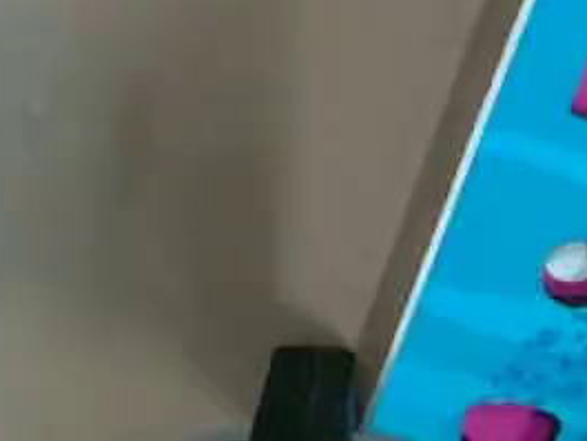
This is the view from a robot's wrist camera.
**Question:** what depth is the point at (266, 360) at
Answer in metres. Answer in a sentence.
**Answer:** The point at (266, 360) is at a depth of 0.165 m.

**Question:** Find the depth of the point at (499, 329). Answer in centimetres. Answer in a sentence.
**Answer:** The distance from the camera to the point at (499, 329) is 15.0 cm.

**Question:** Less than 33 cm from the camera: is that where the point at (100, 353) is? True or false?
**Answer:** True.

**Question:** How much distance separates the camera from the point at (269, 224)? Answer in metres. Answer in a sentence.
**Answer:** From the lens, the point at (269, 224) is about 0.155 m away.

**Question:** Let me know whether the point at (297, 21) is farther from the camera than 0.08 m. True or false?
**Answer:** True.

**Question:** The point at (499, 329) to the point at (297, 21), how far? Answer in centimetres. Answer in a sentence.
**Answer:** From the point at (499, 329) to the point at (297, 21) it is 6.3 cm.

